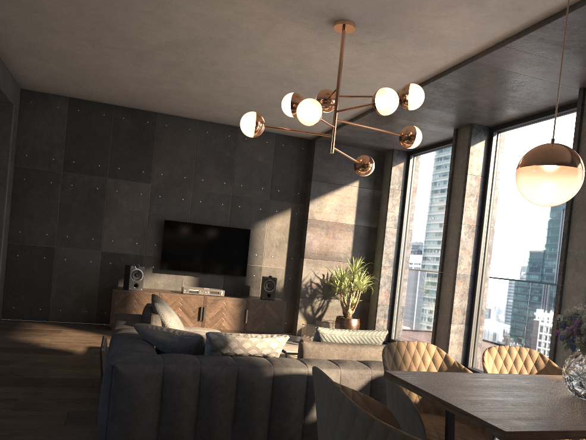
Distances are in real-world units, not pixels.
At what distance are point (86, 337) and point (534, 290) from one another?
5.13 metres

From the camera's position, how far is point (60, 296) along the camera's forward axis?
7143 millimetres

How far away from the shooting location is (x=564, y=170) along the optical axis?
1.91 meters

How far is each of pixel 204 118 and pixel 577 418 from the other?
22.0 ft

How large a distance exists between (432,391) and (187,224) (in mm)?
6071

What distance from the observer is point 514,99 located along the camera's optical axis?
5.39 metres

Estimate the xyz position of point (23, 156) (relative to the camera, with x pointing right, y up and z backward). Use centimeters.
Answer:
(-357, 83, -708)

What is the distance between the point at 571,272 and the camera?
15.5 feet

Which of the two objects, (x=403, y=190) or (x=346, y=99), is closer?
(x=346, y=99)

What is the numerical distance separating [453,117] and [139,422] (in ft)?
16.3

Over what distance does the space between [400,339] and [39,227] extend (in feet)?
17.6

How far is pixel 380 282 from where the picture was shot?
8.06 meters

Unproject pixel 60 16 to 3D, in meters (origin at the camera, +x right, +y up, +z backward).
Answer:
(-1.98, 1.72, -4.66)

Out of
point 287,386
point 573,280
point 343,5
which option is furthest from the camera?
point 573,280

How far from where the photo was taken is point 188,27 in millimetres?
4607

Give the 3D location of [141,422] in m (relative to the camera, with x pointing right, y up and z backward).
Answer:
(-0.80, -1.07, -2.71)

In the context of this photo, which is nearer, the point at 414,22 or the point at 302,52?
the point at 414,22

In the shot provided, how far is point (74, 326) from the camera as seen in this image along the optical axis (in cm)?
690

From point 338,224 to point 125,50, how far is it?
4132mm

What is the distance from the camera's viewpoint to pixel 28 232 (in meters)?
7.06

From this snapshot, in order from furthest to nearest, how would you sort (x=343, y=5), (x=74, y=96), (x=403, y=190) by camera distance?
1. (x=403, y=190)
2. (x=74, y=96)
3. (x=343, y=5)

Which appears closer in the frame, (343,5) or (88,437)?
(88,437)

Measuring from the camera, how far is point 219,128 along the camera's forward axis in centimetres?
791
